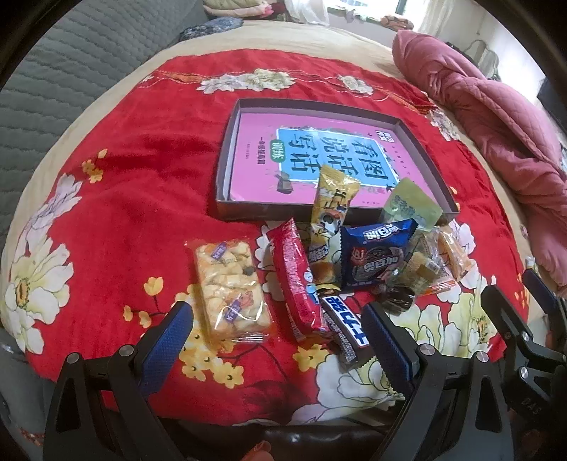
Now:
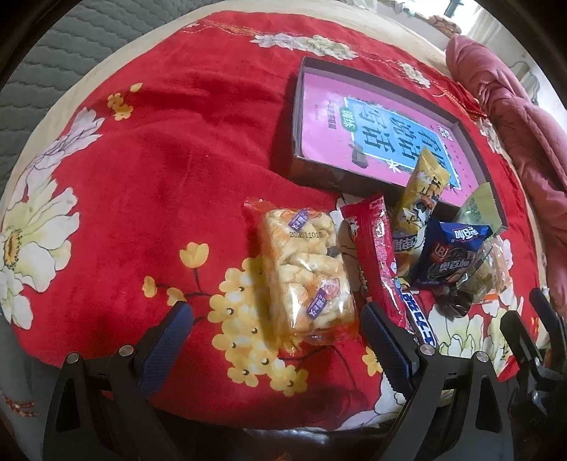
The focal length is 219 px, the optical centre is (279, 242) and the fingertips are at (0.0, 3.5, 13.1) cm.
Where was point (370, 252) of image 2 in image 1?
[282, 267]
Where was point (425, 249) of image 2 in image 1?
[343, 254]
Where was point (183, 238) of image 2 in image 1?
[144, 275]
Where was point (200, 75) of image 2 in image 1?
[150, 137]
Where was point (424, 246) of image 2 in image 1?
[342, 252]
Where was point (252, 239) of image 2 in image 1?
[193, 269]
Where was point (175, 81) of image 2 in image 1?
[131, 145]
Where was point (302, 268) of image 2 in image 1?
[220, 286]
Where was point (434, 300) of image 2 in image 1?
[373, 298]
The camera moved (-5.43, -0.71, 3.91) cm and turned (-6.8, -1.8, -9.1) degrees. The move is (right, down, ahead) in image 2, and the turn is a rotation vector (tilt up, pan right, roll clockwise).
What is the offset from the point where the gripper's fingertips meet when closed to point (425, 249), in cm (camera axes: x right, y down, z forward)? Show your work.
Same point in image 1: (343, 254)
Lens distortion: too large to triangulate
Depth: about 14.5 cm
Right of the camera: about 11.5 cm
Down from the camera: about 0.5 cm
From the fingertips = (right, down, depth) - fingertips = (11.5, 0.5, 14.5) - (0.0, 3.5, 13.1) = (11.5, -3.0, 1.4) cm
If I closed now, would that point be between the fingertips? no
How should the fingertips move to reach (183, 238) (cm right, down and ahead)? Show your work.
Same point in image 1: (144, 275)
Lens distortion: too large to triangulate
Depth: about 14.0 cm
Right of the camera: about -6.6 cm
Down from the camera: about -0.3 cm
From the fingertips = (right, down, depth) - fingertips = (-6.6, -0.3, 14.0) - (0.0, 3.5, 13.1) = (-6.6, -3.8, 0.9) cm
If I closed now, would that point be between the fingertips? no
